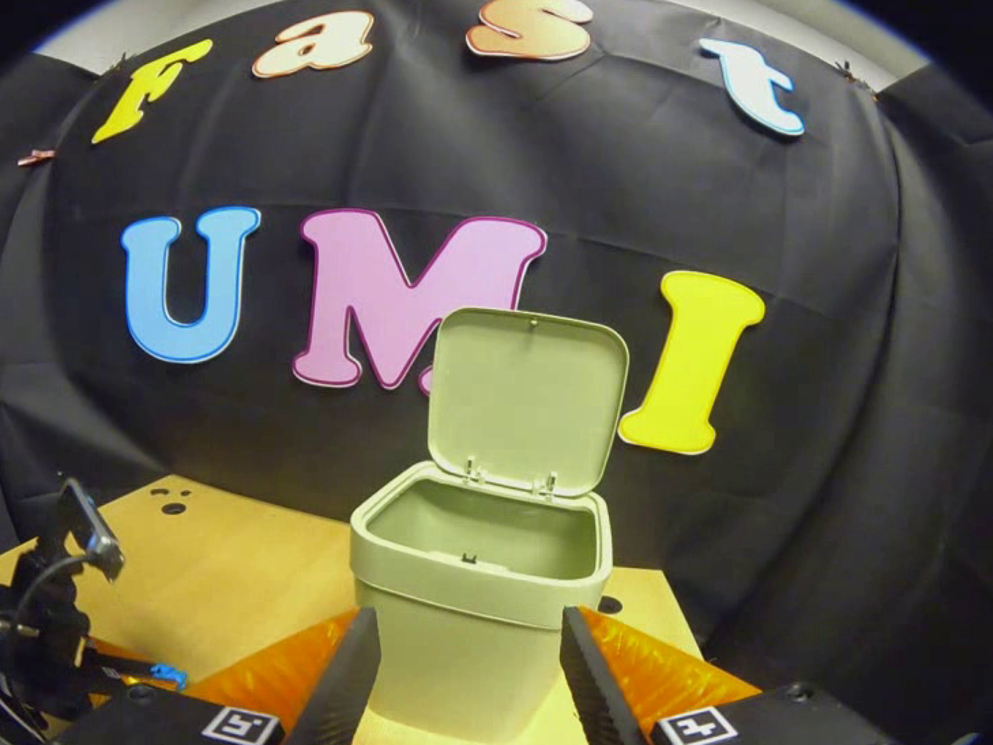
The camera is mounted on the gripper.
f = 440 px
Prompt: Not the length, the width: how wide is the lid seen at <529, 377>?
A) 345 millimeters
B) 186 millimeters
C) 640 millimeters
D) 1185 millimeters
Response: B

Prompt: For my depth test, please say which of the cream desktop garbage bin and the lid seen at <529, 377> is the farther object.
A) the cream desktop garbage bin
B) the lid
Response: A

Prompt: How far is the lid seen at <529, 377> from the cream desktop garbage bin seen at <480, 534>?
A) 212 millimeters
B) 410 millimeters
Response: A

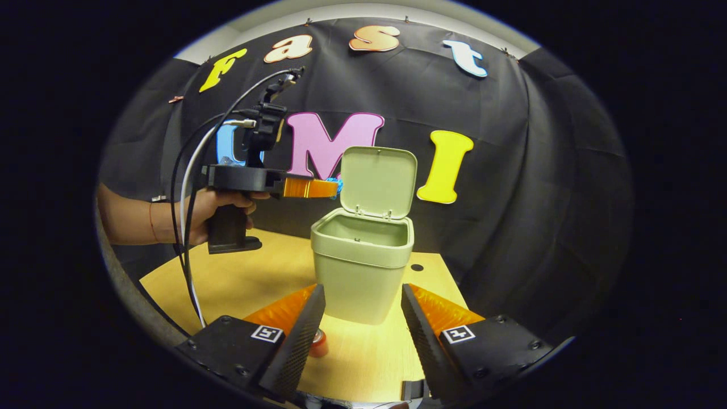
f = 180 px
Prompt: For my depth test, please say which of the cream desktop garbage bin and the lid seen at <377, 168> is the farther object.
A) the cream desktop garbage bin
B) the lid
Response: A

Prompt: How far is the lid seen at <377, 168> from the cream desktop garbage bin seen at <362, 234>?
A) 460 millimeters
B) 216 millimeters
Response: B

